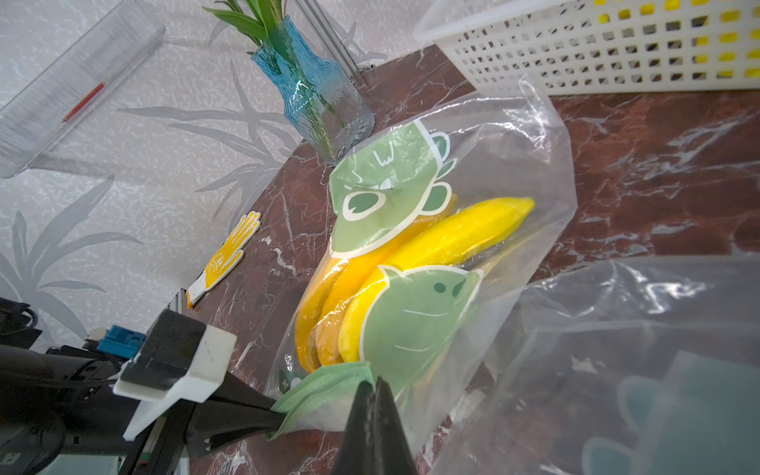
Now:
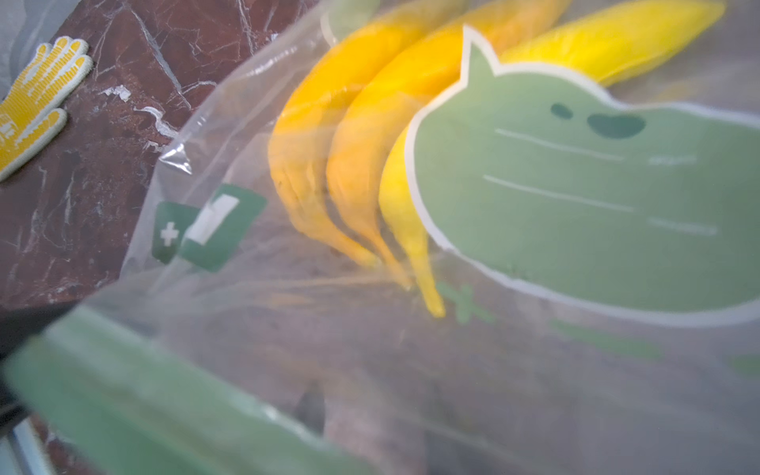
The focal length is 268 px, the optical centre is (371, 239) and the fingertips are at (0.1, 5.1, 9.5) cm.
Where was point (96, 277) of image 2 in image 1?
[234, 346]
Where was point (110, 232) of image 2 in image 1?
[244, 320]
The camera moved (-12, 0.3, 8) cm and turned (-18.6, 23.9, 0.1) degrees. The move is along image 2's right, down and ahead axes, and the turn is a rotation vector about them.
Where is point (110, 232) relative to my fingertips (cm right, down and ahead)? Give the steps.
Match in image 1: (244, 320)
Lens distortion: small, but non-square pixels can throw off triangulation
Depth ~ 23.1 cm
Right of the camera = (x - centre x) * depth / focal length = (110 - 371) * 23.1 / 268 = -22.5 cm
Down from the camera = (y - centre y) * depth / focal length = (232 - 239) * 23.1 / 268 = -0.6 cm
From the fingertips = (right, down, depth) - fingertips = (-22.5, -0.6, 23.1) - (0.1, 5.1, 9.5) = (-22.6, -5.7, 13.6) cm
Would the fingertips close on that exact spot? no
